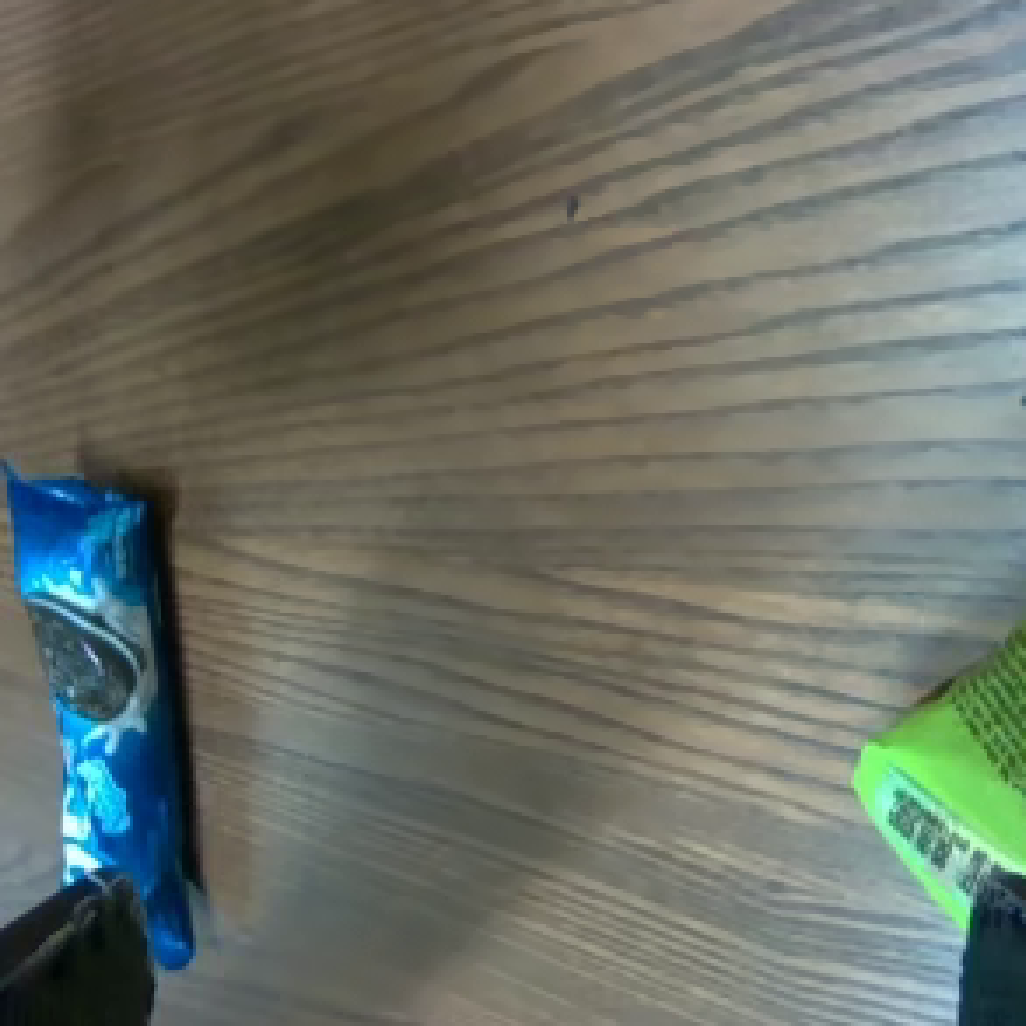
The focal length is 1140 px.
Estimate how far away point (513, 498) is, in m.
0.285
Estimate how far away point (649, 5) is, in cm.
22.7
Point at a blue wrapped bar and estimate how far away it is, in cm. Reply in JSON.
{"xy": [106, 716], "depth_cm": 38.2}
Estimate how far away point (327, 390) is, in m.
0.316
